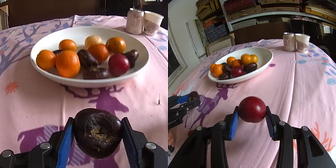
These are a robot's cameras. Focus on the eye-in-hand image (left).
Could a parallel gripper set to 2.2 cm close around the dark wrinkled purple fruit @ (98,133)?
nope
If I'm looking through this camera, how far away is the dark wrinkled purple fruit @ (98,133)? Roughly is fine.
That's 10 cm.
